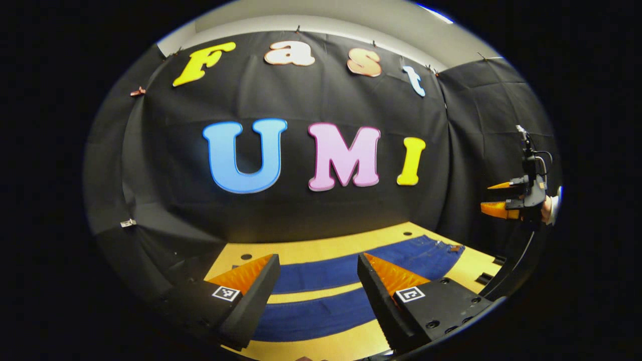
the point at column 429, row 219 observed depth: 91 cm.
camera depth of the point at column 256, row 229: 65 cm.
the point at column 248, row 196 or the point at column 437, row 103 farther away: The point at column 437, row 103.
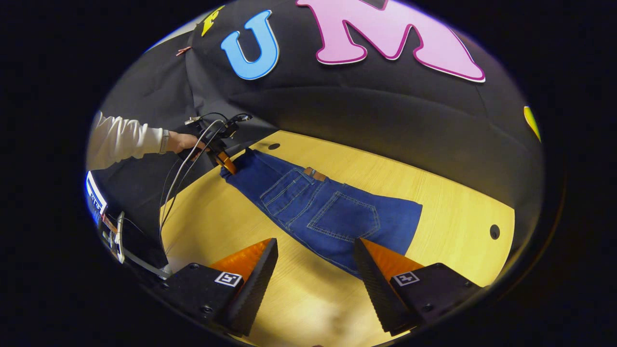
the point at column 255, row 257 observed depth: 10 cm.
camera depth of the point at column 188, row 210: 42 cm.
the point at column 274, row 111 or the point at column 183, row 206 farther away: The point at column 274, row 111.
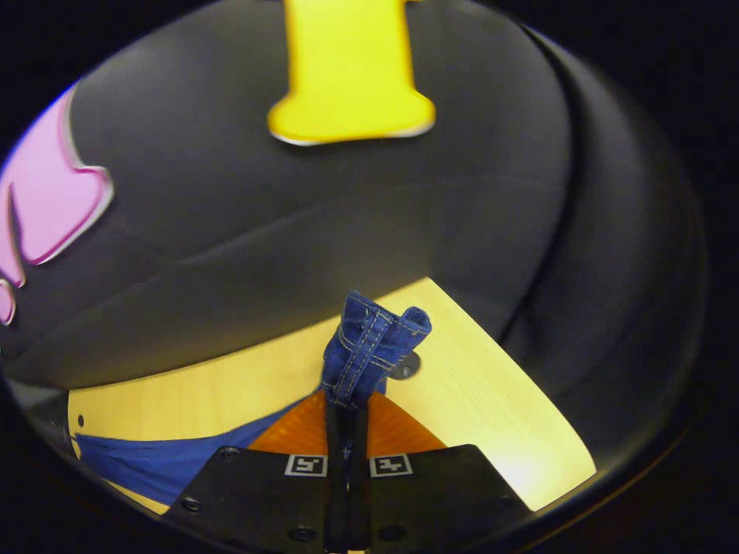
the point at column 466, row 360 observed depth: 27 cm.
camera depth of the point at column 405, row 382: 25 cm.
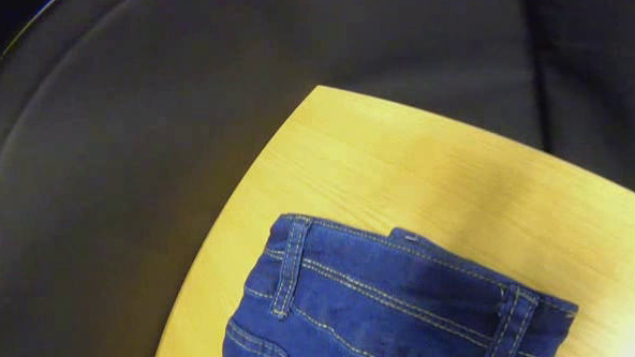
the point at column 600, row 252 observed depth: 11 cm.
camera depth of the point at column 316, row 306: 17 cm.
